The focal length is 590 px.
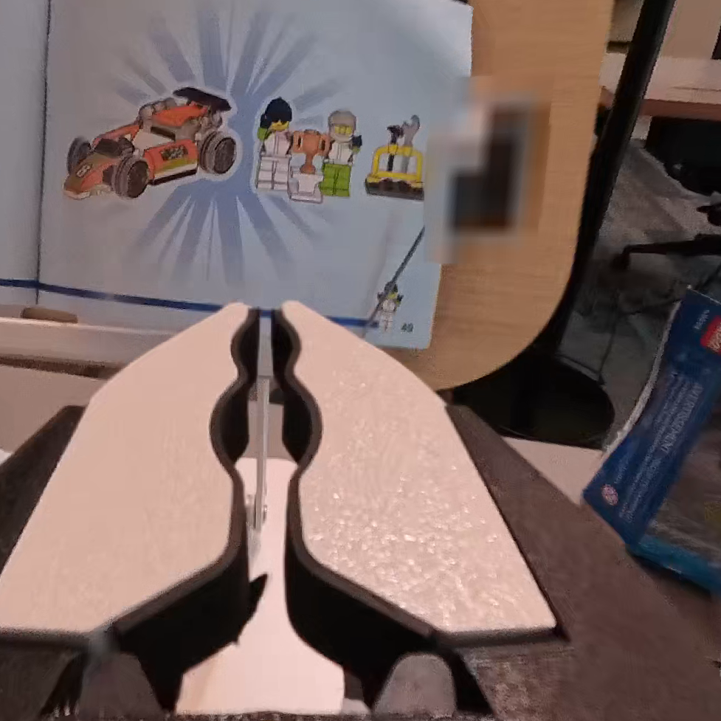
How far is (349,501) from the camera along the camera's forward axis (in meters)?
0.080

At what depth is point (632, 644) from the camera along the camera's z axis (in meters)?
0.068

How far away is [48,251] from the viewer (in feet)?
0.569

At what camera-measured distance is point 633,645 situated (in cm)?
6.8

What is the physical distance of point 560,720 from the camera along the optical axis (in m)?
0.060

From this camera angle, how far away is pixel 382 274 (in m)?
0.180

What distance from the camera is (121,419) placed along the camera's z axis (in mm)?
88

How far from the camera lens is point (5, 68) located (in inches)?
6.52

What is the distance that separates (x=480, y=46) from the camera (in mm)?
185
